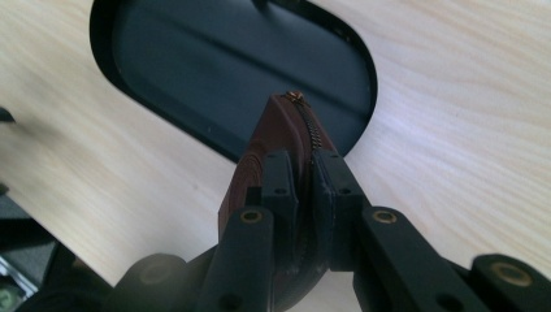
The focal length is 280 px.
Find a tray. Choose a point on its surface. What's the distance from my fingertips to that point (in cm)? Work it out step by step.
Where the fingertips would meet: pixel (297, 172), depth ≈ 11.2 cm
Tray: pixel (195, 72), depth ≈ 29.0 cm
Ahead = object depth - fingertip depth = 29.0 - 11.2 = 17.8 cm
Right of the fingertips ≈ -9.1 cm
Down from the fingertips ≈ -9.3 cm
Straight-line distance = √(ahead² + right² + down²) = √(17.8² + (-9.1)² + (-9.3)²) = 22.0 cm
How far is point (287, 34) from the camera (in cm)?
26.8
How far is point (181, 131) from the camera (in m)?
0.29
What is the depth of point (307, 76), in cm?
26.4
